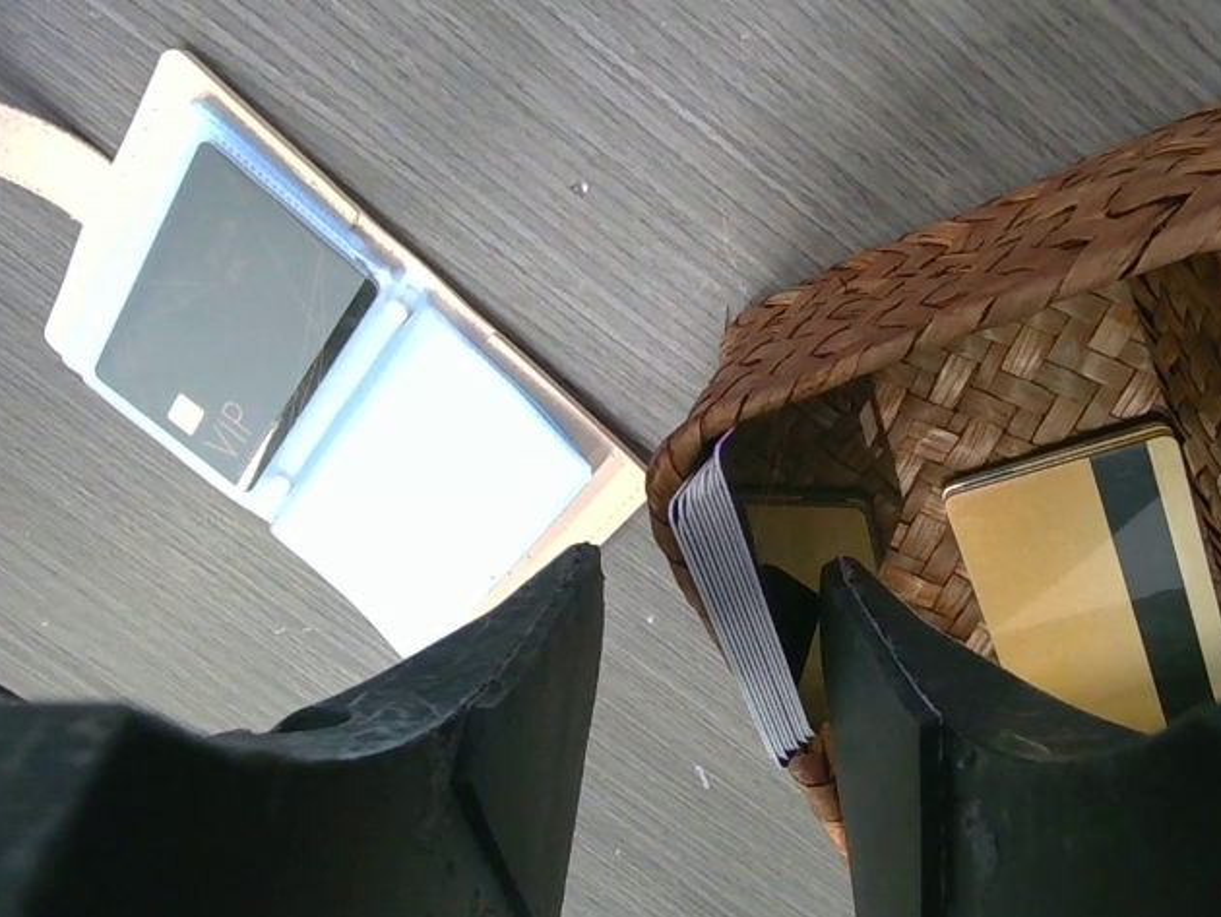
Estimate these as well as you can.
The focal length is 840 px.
**How wide is the black credit card at pixel (250,299) where the fingers would close on it? Tell me briefly.**
The real-world width of the black credit card at pixel (250,299) is close to 55 mm.

